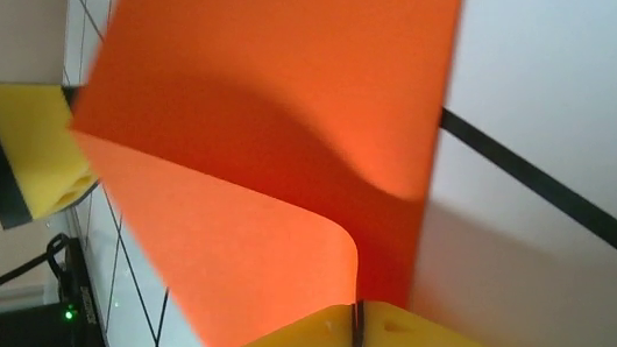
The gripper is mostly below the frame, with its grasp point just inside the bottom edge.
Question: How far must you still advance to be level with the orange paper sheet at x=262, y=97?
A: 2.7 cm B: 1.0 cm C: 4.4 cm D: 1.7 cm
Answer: C: 4.4 cm

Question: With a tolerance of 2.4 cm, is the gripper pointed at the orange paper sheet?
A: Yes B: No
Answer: B: No

